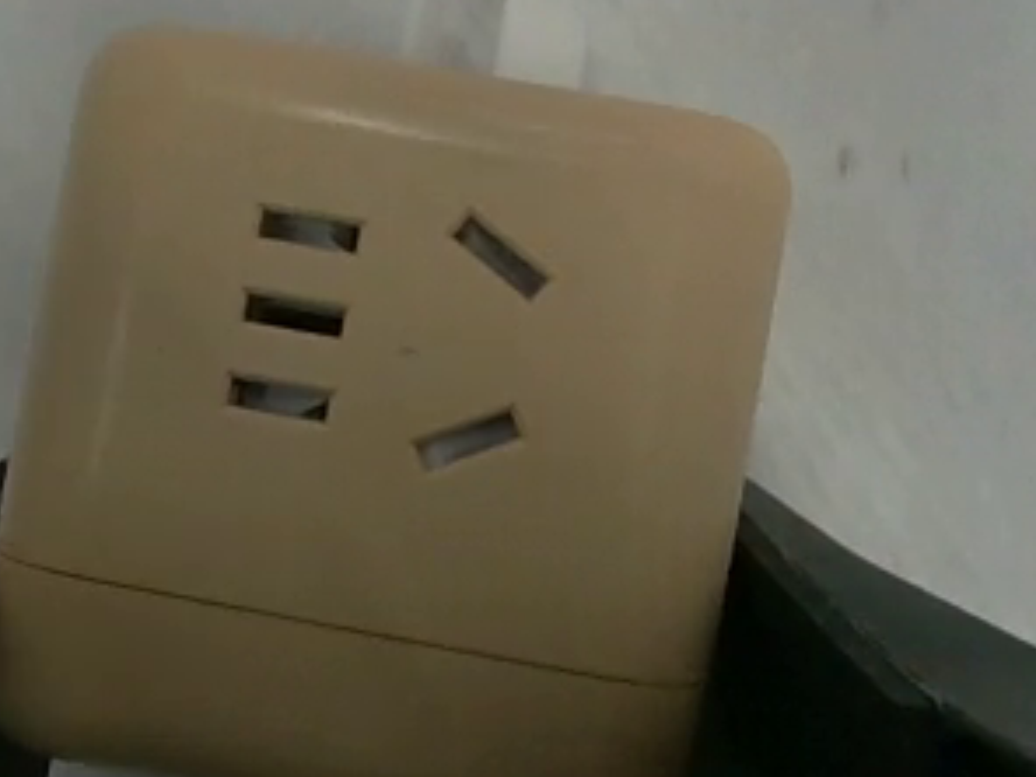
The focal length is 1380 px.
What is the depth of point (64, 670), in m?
0.102
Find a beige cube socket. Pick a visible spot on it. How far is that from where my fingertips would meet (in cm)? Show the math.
Where the fingertips would meet: at (365, 478), depth ≈ 14.9 cm
Beige cube socket: at (386, 432), depth ≈ 10.3 cm
Ahead = object depth - fingertip depth = 10.3 - 14.9 = -4.6 cm
Right of the fingertips ≈ 0.2 cm
Down from the fingertips ≈ -0.9 cm
Total distance = √(ahead² + right² + down²) = √((-4.6)² + 0.2² + (-0.9)²) = 4.7 cm
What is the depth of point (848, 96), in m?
0.153
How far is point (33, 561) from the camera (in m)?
0.103
